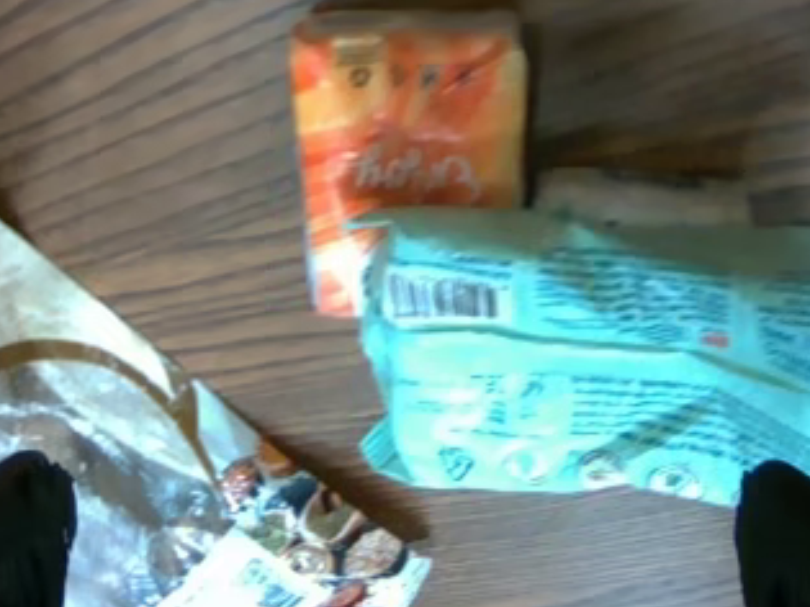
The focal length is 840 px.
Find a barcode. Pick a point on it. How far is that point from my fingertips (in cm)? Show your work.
Where the fingertips would meet: at (420, 500), depth ≈ 9.5 cm
Barcode: at (425, 299), depth ≈ 18.8 cm
Forward = object depth - fingertip depth = 18.8 - 9.5 = 9.3 cm
Right of the fingertips ≈ 0.1 cm
Down from the fingertips ≈ -1.1 cm
Total distance = √(forward² + right² + down²) = √(9.3² + 0.1² + (-1.1)²) = 9.4 cm
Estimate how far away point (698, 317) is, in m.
0.173
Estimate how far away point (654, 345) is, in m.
0.183
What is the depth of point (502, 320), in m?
0.188
